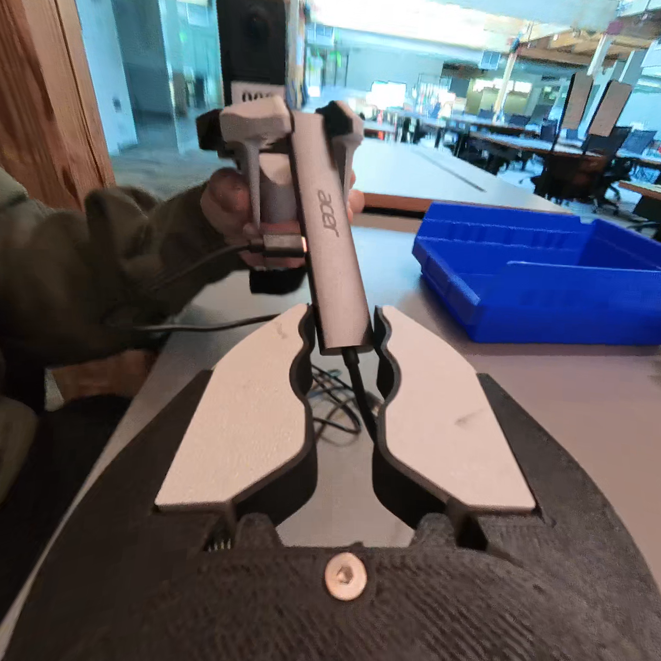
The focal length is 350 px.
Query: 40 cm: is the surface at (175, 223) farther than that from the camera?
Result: No.
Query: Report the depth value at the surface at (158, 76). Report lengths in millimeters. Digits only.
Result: 4617
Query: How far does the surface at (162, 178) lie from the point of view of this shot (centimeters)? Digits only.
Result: 369.3
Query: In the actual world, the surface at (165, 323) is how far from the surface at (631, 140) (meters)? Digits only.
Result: 6.772
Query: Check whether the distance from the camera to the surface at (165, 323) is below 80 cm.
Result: Yes.
